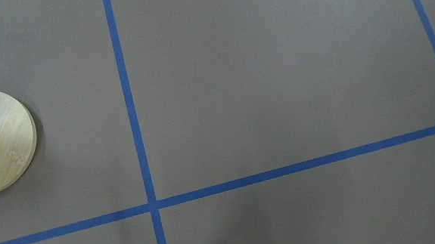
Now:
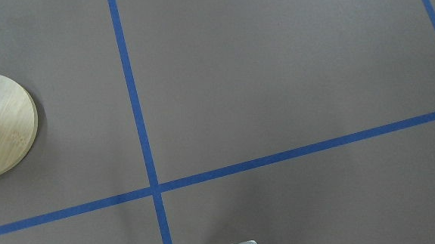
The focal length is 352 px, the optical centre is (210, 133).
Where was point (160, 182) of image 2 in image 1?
[157, 199]
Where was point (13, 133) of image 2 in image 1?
[12, 150]
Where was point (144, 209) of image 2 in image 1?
[142, 226]
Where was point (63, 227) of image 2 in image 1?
out of view
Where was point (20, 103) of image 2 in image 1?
[18, 120]
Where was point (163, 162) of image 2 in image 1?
[161, 178]
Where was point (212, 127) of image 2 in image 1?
[210, 143]
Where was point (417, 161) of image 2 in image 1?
[415, 177]
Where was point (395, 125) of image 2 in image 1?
[392, 141]
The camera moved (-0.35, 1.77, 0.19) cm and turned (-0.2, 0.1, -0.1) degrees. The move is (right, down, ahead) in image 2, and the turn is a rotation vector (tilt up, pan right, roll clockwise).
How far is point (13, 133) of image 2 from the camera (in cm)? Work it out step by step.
In image 1: (12, 150)
Lens distortion: small
Corrected for the turn = (12, 150) rotated by (0.2, -0.1, 0.1) degrees = (11, 148)
Disparity in y = 148 - 133 = 15 px
Pixels from centre = 148 - 133 = 15 px
Depth = (focal length * move down - pixels from centre * move ahead) / disparity = (352 * 1.77 - 15 * 0.19) / 15 = (623.04 - 2.85) / 15 = 620.19 / 15 = 41.3 cm
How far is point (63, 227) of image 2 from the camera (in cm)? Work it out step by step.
In image 1: out of view, so can't triangulate
Estimated depth ≈ 40.1 cm
